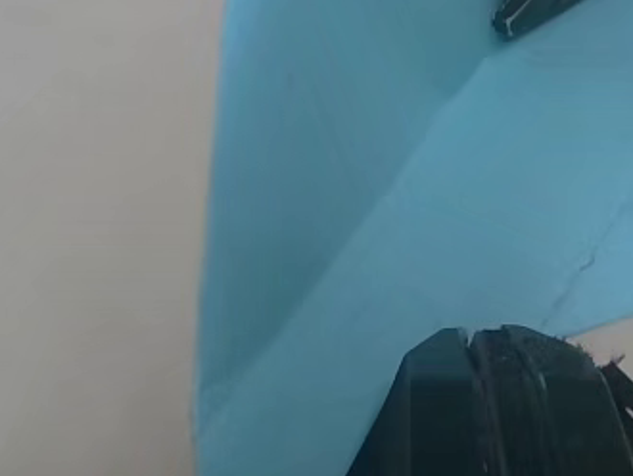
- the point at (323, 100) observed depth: 113 mm
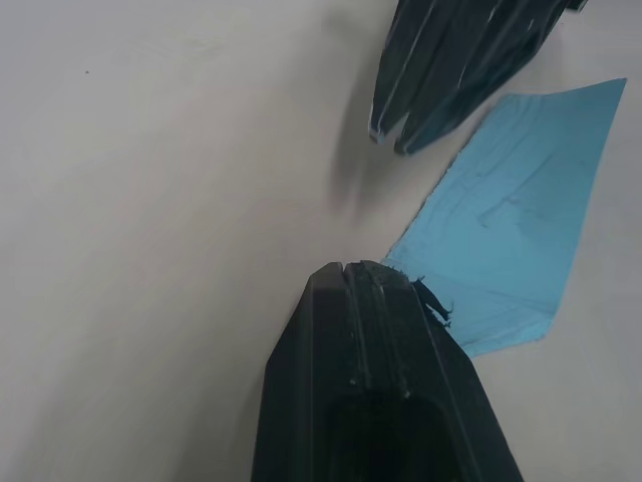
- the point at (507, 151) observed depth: 119 mm
